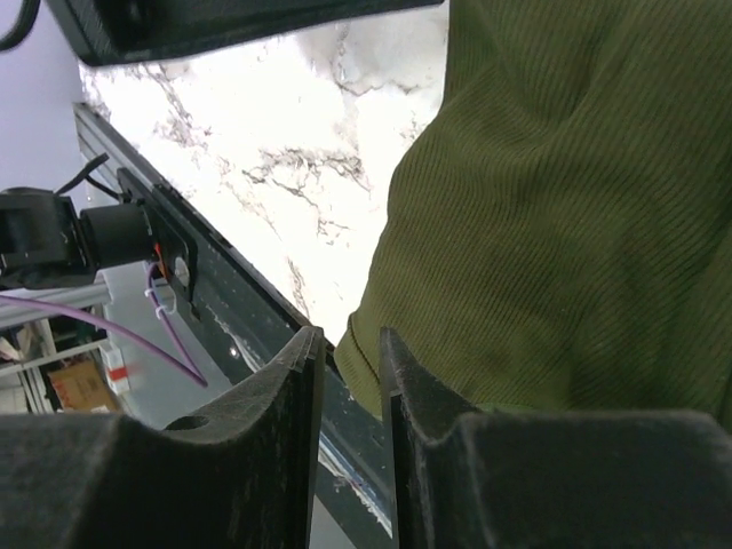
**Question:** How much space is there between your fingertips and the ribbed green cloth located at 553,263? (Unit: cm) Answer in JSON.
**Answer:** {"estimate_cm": 7.0}

